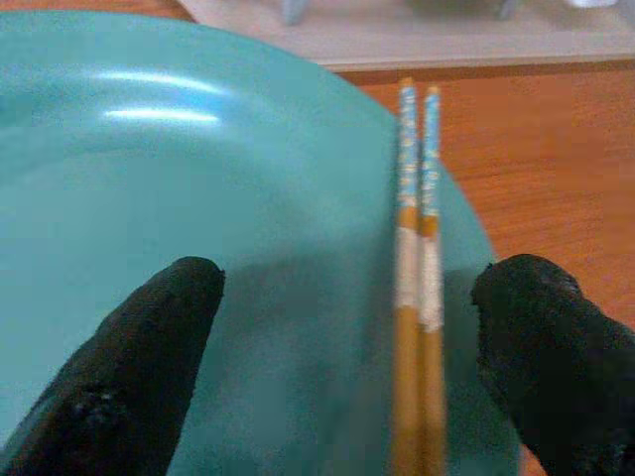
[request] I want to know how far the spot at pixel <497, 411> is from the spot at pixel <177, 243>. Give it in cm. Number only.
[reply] 10.5
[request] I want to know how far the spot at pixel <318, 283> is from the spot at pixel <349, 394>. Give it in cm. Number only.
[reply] 3.6
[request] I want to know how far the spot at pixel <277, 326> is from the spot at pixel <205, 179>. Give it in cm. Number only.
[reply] 6.3
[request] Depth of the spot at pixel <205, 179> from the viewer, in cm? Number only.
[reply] 14.9
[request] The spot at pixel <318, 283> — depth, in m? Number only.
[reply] 0.132
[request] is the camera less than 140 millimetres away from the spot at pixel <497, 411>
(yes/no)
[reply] yes
